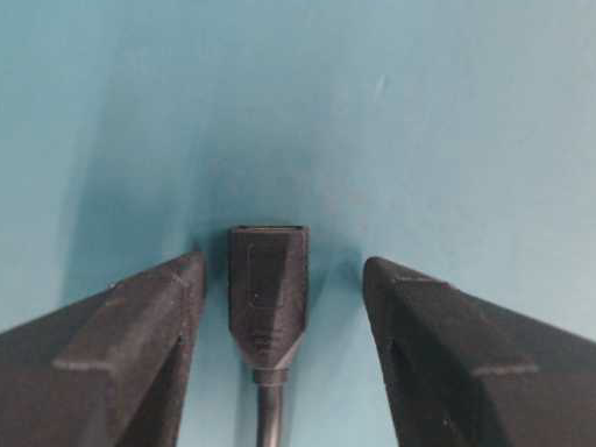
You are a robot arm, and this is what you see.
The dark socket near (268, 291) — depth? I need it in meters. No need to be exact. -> 0.15 meters
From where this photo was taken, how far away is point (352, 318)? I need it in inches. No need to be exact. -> 6 inches
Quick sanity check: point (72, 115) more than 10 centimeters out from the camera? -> yes
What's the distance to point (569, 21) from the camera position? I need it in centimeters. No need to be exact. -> 16 centimeters
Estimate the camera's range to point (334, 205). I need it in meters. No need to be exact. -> 0.16 meters
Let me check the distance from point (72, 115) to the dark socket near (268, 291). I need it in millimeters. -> 53 millimeters
